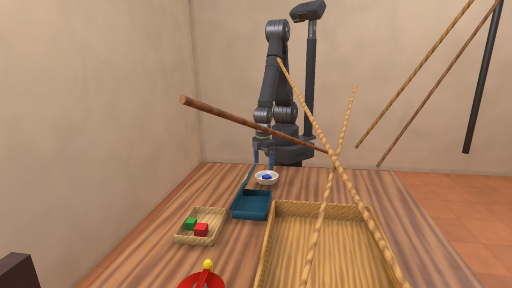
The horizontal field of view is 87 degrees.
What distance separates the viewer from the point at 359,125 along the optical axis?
3.142 m

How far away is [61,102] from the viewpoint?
4.938 ft

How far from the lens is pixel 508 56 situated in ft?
8.838

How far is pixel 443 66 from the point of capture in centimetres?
281.7

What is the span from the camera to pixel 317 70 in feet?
9.982

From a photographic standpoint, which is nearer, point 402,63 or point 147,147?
point 147,147

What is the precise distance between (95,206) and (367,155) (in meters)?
2.814

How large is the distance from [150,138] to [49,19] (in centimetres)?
116.3

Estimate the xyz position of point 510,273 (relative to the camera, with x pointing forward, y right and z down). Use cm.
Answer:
(167.8, 158.4, 80.6)

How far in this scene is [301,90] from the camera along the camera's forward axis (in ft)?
10.295

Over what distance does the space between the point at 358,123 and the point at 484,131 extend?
1313mm

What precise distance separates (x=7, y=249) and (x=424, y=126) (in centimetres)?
358.8

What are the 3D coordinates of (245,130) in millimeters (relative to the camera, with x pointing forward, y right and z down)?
(3402, -132, -170)

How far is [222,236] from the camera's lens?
0.893 metres

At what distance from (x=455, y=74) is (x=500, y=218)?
57.71 inches

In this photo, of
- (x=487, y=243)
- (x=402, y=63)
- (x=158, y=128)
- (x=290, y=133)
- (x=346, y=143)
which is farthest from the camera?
(x=346, y=143)

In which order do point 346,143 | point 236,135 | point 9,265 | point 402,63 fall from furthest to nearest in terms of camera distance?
point 236,135 → point 346,143 → point 402,63 → point 9,265

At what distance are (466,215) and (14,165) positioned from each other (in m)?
3.148

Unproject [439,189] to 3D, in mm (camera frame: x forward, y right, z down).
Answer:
(2755, 1875, 465)

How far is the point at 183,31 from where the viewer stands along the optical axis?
2.970 metres

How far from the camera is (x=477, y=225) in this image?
7.084 ft

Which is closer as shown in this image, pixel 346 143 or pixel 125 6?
pixel 125 6

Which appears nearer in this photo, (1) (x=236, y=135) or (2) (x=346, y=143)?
(2) (x=346, y=143)
